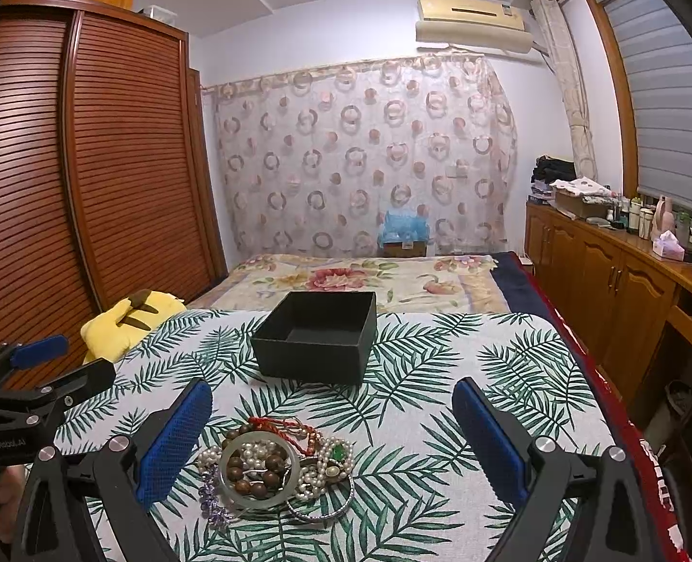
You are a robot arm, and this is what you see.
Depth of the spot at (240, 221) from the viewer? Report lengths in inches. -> 92.5 in
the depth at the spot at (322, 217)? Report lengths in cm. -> 225.0 cm
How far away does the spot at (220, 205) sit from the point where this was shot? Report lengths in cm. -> 226.8 cm
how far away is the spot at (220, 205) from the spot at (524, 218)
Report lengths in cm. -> 245.4 cm
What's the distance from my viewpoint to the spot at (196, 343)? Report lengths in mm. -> 424 mm
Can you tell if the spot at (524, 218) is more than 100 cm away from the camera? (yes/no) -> yes
